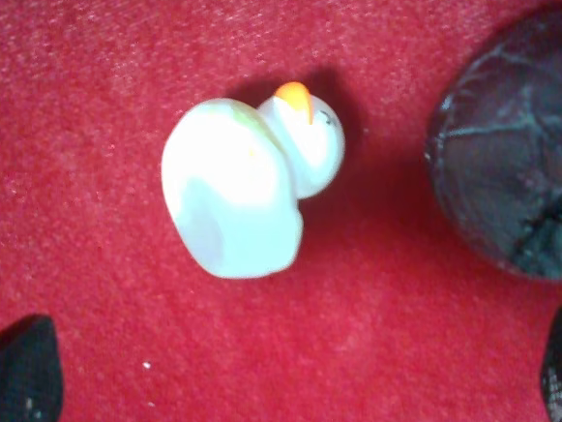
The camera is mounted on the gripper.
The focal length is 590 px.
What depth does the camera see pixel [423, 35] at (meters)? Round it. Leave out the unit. 0.15
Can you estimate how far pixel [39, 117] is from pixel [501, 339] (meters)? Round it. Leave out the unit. 0.16
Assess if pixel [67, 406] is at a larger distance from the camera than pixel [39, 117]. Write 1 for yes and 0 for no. 1
